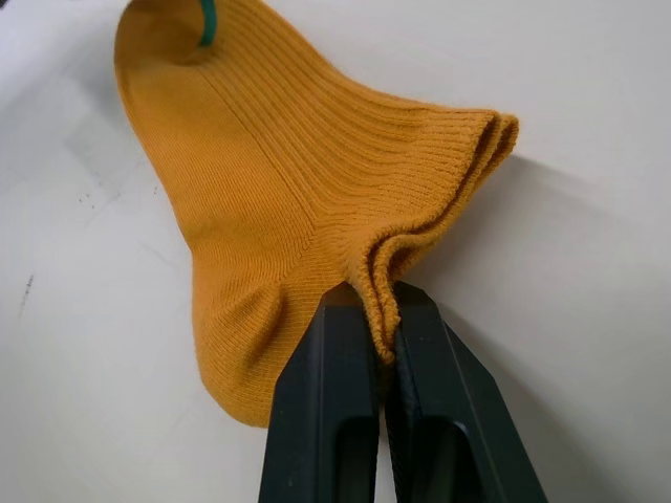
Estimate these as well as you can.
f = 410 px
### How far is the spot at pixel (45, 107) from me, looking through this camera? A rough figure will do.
25 centimeters

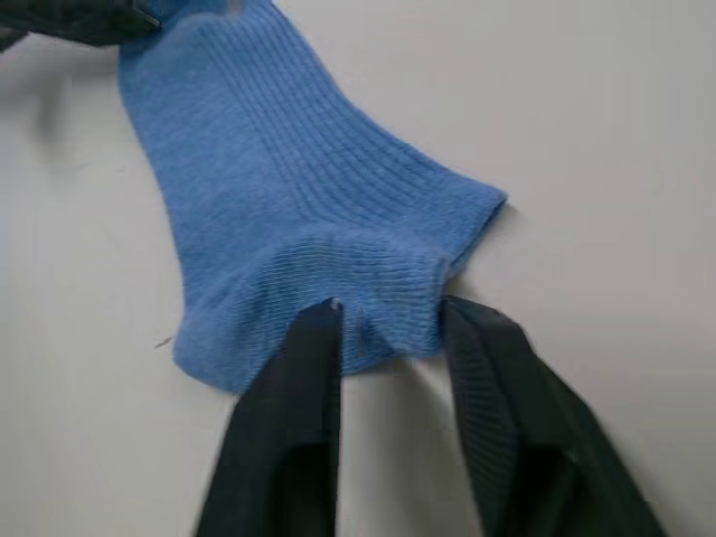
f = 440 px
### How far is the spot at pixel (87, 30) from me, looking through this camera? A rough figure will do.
20 centimeters

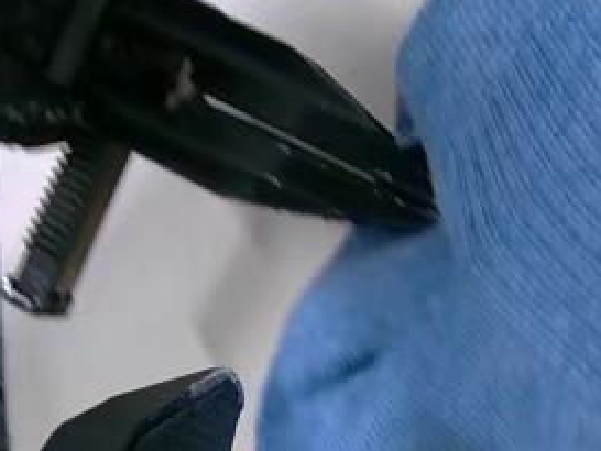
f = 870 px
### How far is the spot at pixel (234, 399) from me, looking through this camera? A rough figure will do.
11 centimeters

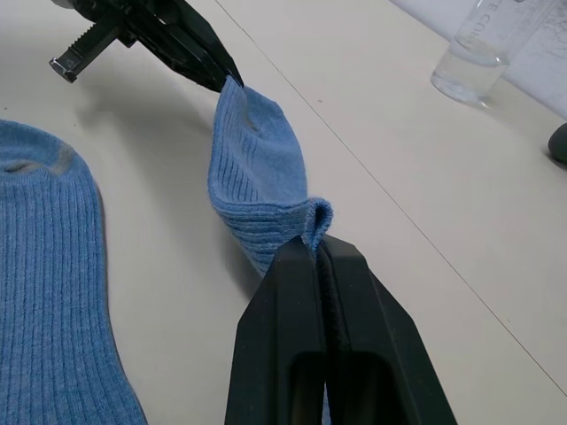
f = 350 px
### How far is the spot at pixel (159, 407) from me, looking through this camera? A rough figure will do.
12 centimeters

